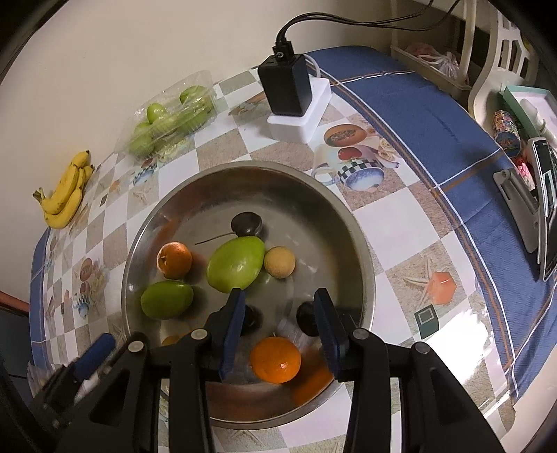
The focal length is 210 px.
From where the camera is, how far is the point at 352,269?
0.483 ft

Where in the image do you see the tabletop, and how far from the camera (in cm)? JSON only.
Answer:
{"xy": [400, 223], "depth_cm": 17.2}

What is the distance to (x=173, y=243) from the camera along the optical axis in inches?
7.49

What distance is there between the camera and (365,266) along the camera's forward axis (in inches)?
5.38

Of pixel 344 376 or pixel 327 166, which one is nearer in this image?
pixel 344 376

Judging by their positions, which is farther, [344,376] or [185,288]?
[185,288]

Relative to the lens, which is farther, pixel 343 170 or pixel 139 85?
pixel 139 85

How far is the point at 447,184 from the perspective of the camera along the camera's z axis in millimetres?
171

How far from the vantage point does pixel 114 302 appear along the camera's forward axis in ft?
0.705

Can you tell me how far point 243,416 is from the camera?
0.121 meters

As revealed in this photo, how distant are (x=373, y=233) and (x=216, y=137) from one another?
0.239 meters

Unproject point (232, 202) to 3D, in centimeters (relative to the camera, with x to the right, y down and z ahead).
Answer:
(-4.6, -3.8, 21.3)

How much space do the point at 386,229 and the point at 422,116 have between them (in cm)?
19.6

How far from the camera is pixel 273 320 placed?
6.66 inches

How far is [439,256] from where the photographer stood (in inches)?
5.95

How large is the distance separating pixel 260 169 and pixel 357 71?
0.957ft

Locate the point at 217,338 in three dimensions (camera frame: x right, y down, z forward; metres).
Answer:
(-0.024, 0.039, 0.076)

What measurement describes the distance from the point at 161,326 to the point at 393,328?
0.719ft
